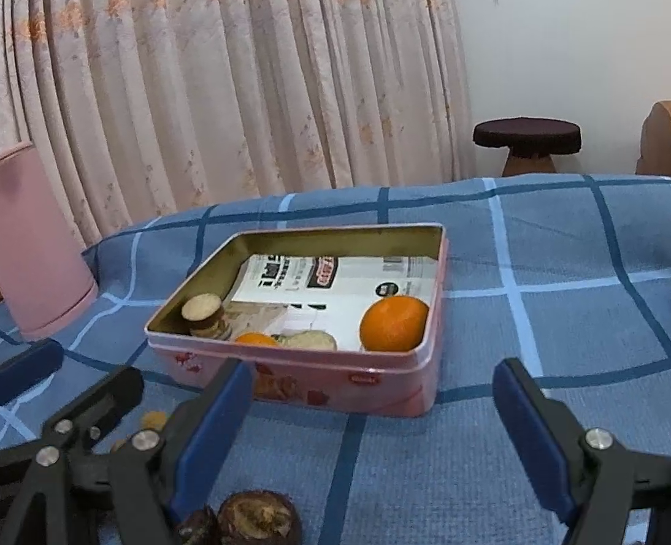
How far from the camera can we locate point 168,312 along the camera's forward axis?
0.27 meters

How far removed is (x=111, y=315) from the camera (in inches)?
14.89

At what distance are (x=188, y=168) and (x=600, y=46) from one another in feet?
7.56

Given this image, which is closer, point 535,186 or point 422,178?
point 535,186

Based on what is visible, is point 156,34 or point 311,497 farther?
point 156,34

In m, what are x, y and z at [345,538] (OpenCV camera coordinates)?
(0.001, 0.122, 0.141)

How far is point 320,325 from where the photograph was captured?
0.29m

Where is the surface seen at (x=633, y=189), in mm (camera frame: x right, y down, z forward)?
(287, -80, 273)

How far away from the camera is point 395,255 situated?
0.32 meters

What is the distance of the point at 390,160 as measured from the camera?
1871 mm

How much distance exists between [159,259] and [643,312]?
48.9 cm

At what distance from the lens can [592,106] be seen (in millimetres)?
1749

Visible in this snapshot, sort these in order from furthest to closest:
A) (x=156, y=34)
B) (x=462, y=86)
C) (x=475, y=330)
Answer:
(x=462, y=86)
(x=156, y=34)
(x=475, y=330)

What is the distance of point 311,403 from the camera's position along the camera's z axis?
218 millimetres

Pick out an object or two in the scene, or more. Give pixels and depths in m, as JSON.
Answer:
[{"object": "pink tin", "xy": [320, 384], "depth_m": 0.205}]

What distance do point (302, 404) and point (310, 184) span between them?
4.367 feet

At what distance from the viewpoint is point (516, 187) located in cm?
31.6

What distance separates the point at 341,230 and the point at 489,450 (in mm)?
216
